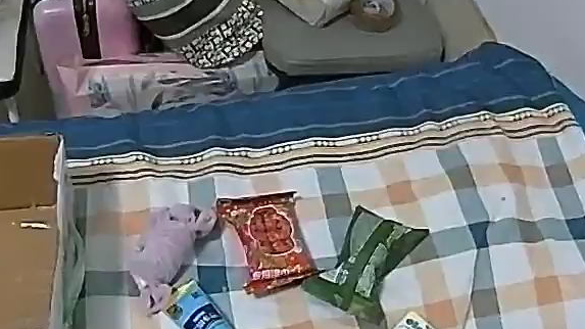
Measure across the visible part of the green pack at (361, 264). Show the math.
Physical size ≈ 10.3 cm
Edge pixels: (340, 308), (384, 218)
Apparent size = √((384 − 340)² + (308 − 218)²) = 100 px
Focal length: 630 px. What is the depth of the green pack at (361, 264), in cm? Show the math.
Distance = focal length × physical size ÷ apparent size = 630 × 10.3 ÷ 100 = 64.9 cm
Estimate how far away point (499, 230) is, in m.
0.648
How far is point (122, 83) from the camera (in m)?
1.396
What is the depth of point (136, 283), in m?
0.628
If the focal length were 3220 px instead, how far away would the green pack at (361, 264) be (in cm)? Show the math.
Distance = focal length × physical size ÷ apparent size = 3220 × 10.3 ÷ 100 = 331.7 cm
